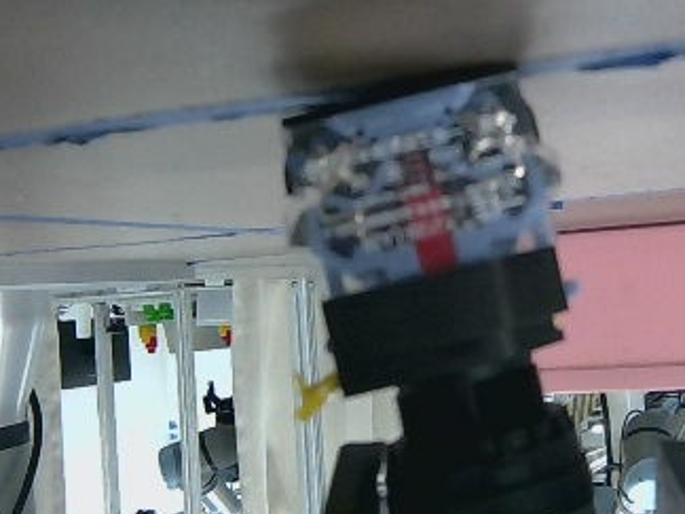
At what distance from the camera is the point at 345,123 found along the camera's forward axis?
138 mm

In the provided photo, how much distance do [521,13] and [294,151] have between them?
0.045 metres

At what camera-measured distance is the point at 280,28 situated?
0.365 ft

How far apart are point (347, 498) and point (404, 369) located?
0.019m

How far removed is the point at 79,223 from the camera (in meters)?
0.356

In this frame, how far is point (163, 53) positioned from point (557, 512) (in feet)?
0.260

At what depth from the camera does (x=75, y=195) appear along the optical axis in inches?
10.59

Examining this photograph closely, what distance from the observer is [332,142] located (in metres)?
0.138

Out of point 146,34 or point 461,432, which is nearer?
point 146,34

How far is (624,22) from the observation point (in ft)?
0.367

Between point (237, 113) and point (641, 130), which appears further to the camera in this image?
point (641, 130)

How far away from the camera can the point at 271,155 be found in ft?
0.697

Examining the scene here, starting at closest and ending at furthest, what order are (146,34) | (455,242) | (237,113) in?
(146,34)
(455,242)
(237,113)

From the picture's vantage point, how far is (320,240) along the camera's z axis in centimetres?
13.8

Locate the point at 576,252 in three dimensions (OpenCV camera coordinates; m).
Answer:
(0.148, -0.003, 0.616)

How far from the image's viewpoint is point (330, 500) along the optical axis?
0.130 meters

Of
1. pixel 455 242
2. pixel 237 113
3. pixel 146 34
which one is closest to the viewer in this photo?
pixel 146 34

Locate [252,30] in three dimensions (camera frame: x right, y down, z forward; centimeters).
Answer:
(-1.0, -2.5, 11.2)

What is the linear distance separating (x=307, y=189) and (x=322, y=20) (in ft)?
0.115

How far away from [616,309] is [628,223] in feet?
0.194

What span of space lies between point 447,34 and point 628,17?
0.021 meters

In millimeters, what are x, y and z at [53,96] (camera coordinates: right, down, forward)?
(-40, -23, 144)

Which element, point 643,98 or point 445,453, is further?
point 643,98
